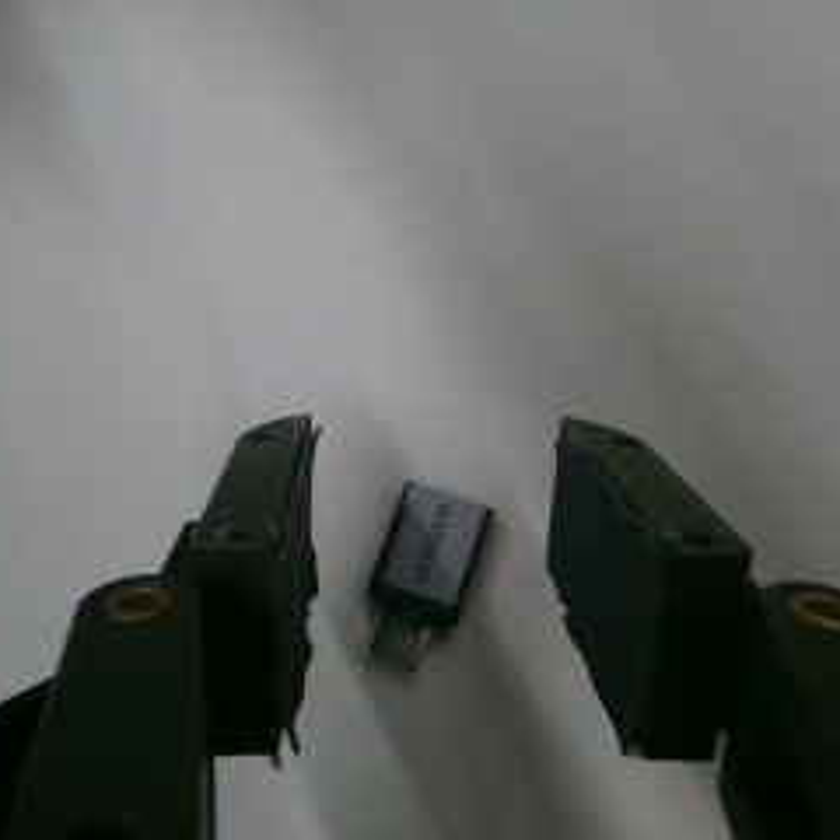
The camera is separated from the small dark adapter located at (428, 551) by 114 mm.
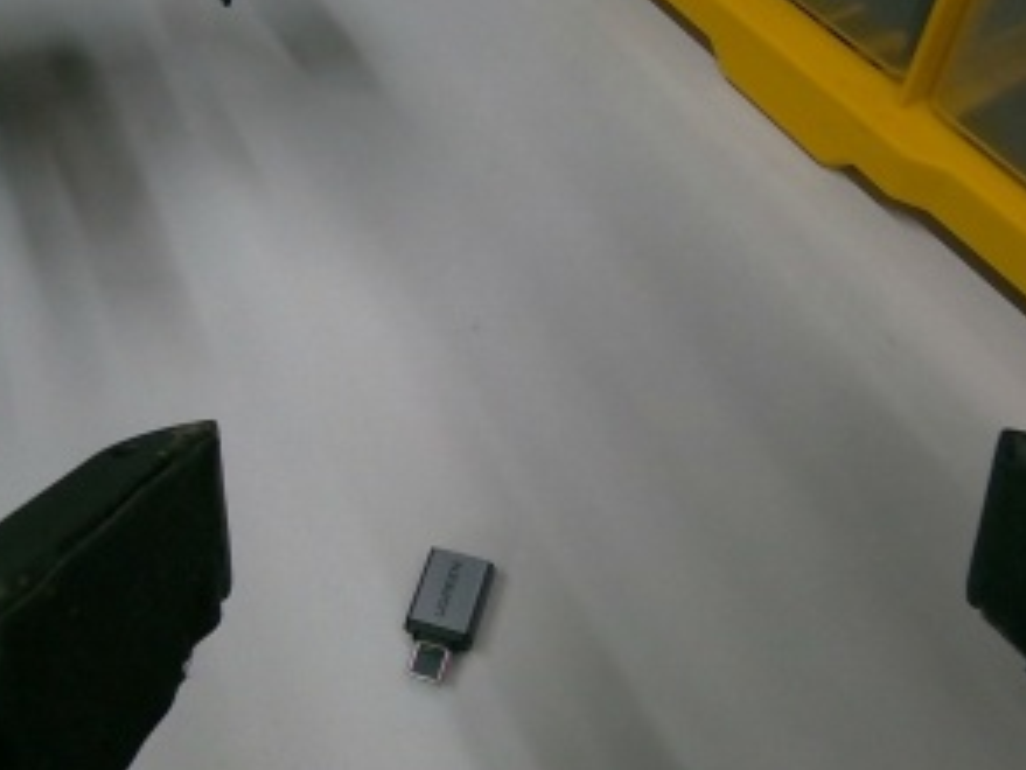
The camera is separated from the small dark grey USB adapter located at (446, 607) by 160 mm.
